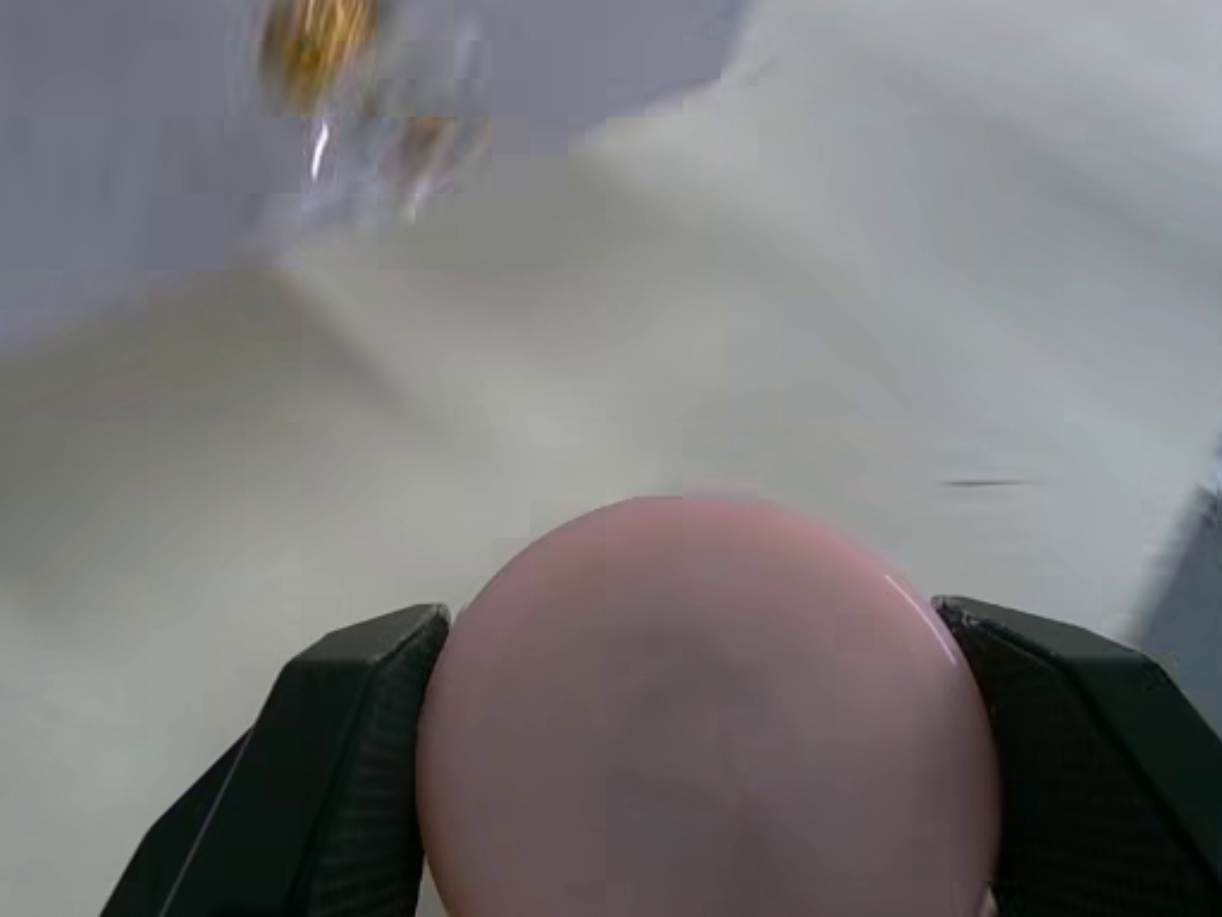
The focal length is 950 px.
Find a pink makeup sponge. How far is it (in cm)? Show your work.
Location: (710, 774)
Edges: (418, 794), (998, 794)
Apparent span = 998 − 418 = 580 px
Physical span ≈ 4.8 cm
Distance from the camera = focal length × physical span / apparent span = 950 × 4.8 / 580 = 7.9 cm
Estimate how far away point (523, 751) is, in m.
0.077
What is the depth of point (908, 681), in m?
0.079
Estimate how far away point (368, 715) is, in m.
0.071
